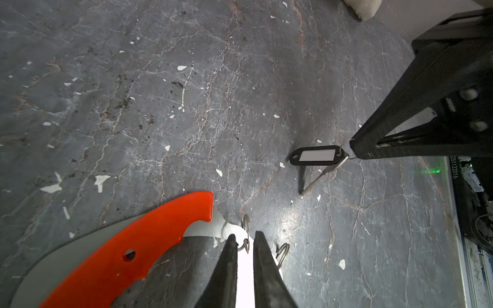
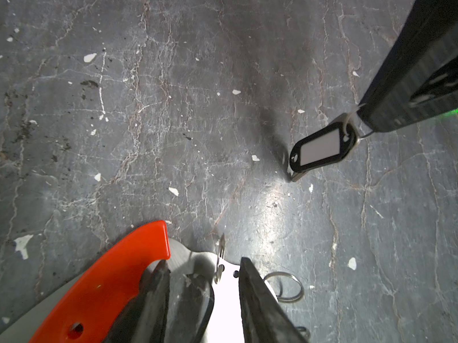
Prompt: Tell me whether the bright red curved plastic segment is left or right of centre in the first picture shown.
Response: Left

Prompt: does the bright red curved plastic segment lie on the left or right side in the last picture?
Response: Left

